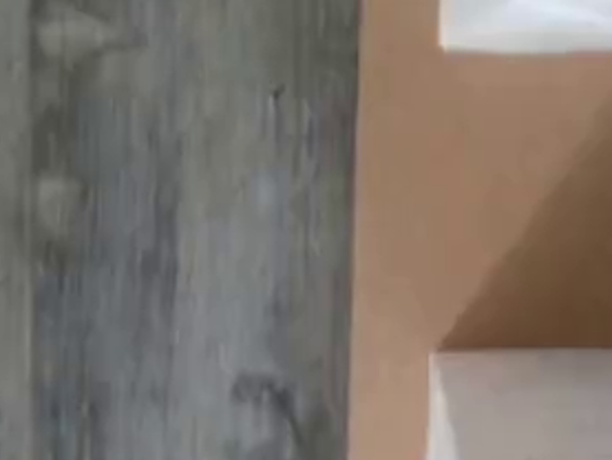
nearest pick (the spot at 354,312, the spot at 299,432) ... The spot at 354,312.
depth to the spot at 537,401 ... 257 mm.
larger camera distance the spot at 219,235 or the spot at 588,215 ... The spot at 219,235.
